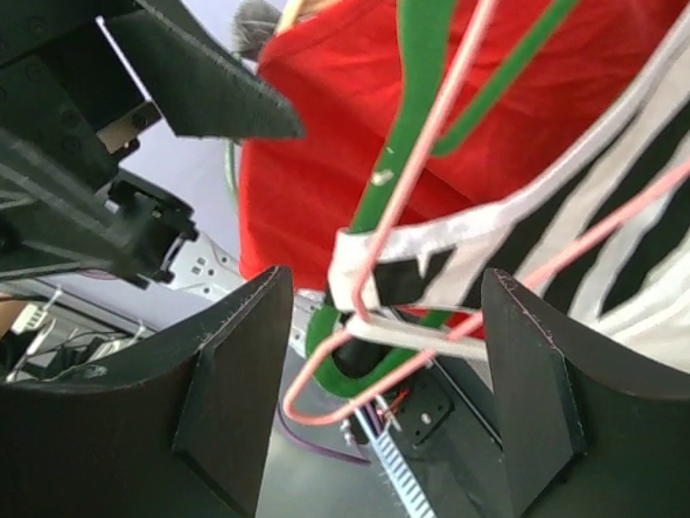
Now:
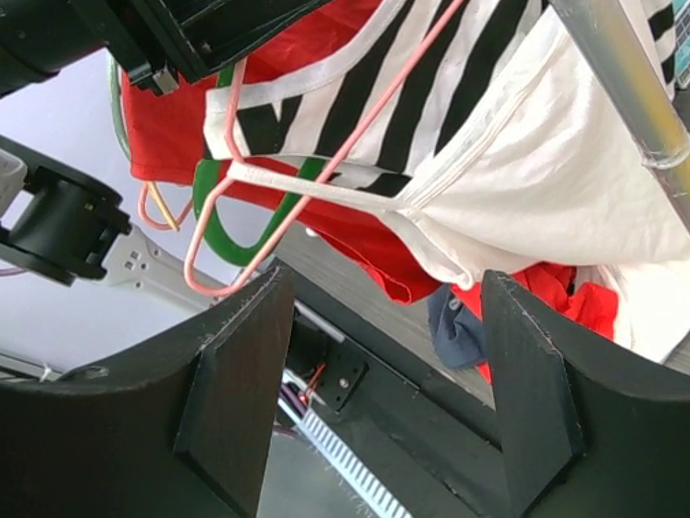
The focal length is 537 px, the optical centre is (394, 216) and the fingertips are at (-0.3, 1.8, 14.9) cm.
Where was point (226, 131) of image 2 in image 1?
[354, 286]
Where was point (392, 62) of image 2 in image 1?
[579, 201]
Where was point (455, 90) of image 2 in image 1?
[647, 230]
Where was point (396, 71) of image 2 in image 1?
[582, 212]
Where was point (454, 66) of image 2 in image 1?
[653, 201]
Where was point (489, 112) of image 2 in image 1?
out of view
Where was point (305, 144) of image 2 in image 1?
[447, 296]
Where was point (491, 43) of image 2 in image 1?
out of view
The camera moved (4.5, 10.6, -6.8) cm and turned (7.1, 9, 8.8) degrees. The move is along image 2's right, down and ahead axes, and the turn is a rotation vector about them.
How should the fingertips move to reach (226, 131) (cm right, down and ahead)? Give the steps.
In image 1: (354, 286)
Lens distortion: small
With the camera's turn undone = (354, 286) rotated by (-7.1, -9, -8.8) degrees = (283, 370)
Parallax in y = 370 − 131 = 239 px
Pixels from centre = 370 − 216 = 154 px
Depth = (focal length × move down − pixels from centre × move ahead) / parallax = (537 × 10.6 − 154 × (-6.8)) / 239 = (5692.2 − (-1047.2)) / 239 = 6739.4 / 239 = 28.2 cm
Right of the camera = (x − centre x) × depth / focal length = (226 − 394) × 28.2 / 537 = -8.8 cm
Down from the camera = (y − centre y) × depth / focal length = (131 − 216) × 28.2 / 537 = -4.5 cm
Offset = (right, down, depth) − fingertips = (-8.8, -4.5, 28.2) − (-0.3, 1.8, 14.9) = (-8.5, -6.3, 13.3) cm
Between the fingers? no
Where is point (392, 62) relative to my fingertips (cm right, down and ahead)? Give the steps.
In image 1: (579, 201)
Lens distortion: small
With the camera's turn undone = (579, 201) rotated by (-7.1, -9, -8.8) degrees = (490, 246)
Parallax in y = 246 − 62 = 184 px
Pixels from centre = 246 − 216 = 30 px
Depth = (focal length × move down − pixels from centre × move ahead) / parallax = (537 × 10.6 − 30 × (-6.8)) / 184 = (5692.2 − (-204)) / 184 = 5896.2 / 184 = 32.0 cm
Right of the camera = (x − centre x) × depth / focal length = (392 − 394) × 32.0 / 537 = -0.1 cm
Down from the camera = (y − centre y) × depth / focal length = (62 − 216) × 32.0 / 537 = -9.2 cm
Offset = (right, down, depth) − fingertips = (-0.1, -9.2, 32.0) − (-0.3, 1.8, 14.9) = (0.2, -11.0, 17.1) cm
Between the fingers? no
